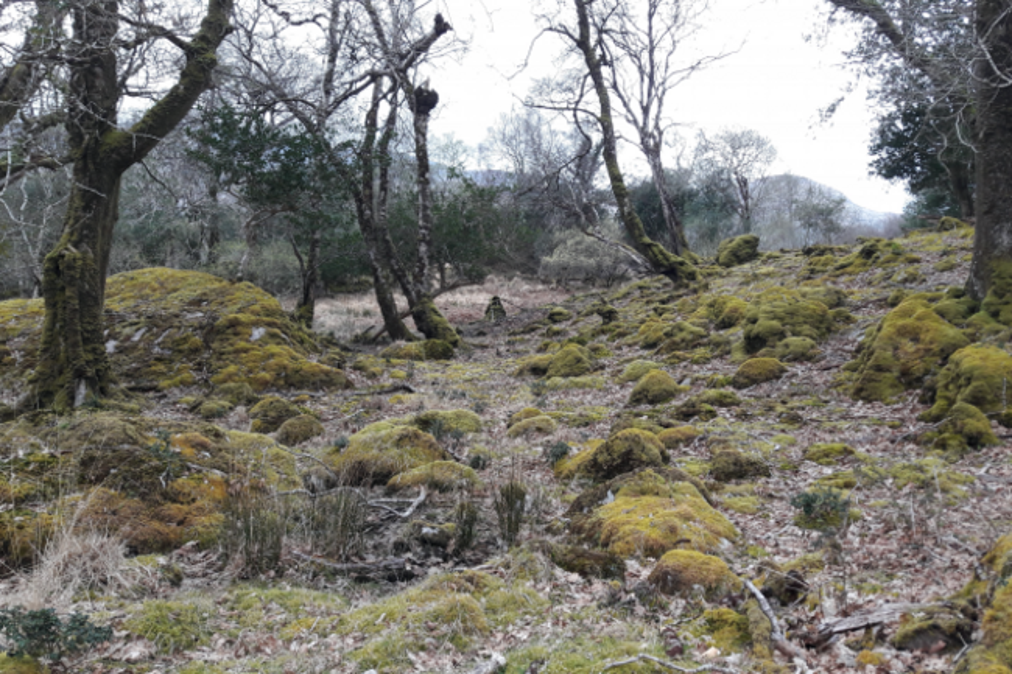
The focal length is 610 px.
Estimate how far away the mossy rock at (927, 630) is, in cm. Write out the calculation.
Opposite edges: (891, 638), (975, 626)
Physical span ≈ 36.2 cm
Apparent span = √((975 − 891)² + (638 − 626)²) = 85 px
Depth = focal length × physical span ÷ apparent span = 610 × 36.2 ÷ 85 = 259.8 cm
